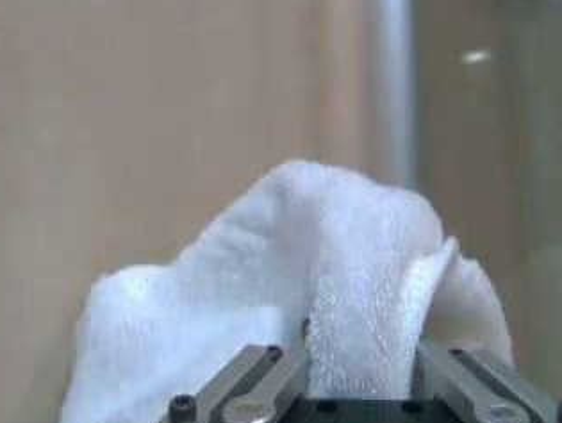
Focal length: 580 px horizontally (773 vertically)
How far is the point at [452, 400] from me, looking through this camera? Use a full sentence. From the lens, the point at [452, 400] is about 14 cm away.
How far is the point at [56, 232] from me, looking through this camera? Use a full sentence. From the lens, the point at [56, 232] is about 24 cm away.
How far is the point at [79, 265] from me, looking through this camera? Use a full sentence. From the lens, the point at [79, 265] is about 25 cm away.
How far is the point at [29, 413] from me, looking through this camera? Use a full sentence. From the lens, the point at [29, 413] is about 23 cm away.
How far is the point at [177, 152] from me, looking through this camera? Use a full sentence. From the lens, the point at [177, 152] is about 30 cm away.
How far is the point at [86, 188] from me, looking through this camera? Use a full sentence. From the lens, the point at [86, 188] is about 26 cm away.
